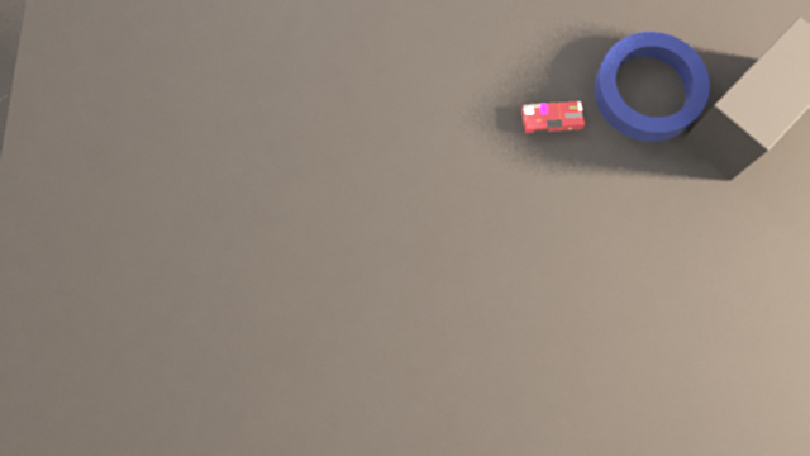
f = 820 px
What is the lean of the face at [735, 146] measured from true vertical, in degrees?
0 deg.
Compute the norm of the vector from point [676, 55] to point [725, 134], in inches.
4.3 inches.
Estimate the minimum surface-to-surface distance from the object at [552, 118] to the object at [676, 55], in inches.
0.7 inches.
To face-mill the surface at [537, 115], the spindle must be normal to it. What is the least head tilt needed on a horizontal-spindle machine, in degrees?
90 deg.
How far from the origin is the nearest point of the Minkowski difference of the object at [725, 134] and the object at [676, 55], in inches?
0.2 inches.
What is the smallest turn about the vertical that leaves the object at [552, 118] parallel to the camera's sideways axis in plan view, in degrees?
4 deg.
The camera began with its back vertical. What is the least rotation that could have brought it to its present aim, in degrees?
75 deg.
